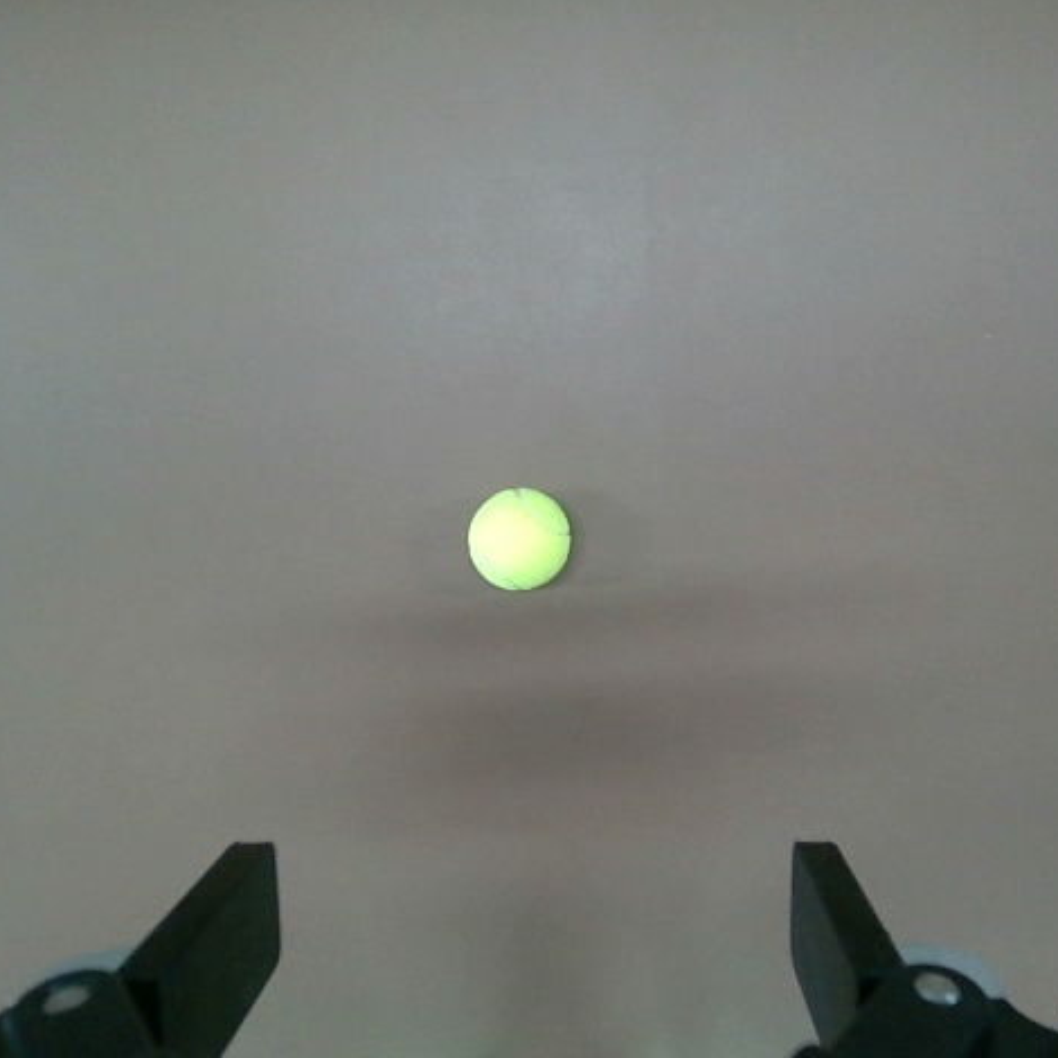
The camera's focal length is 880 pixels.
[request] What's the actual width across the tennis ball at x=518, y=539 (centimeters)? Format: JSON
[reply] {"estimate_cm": 6.5}
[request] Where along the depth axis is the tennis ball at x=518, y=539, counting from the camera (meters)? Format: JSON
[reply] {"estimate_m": 0.551}
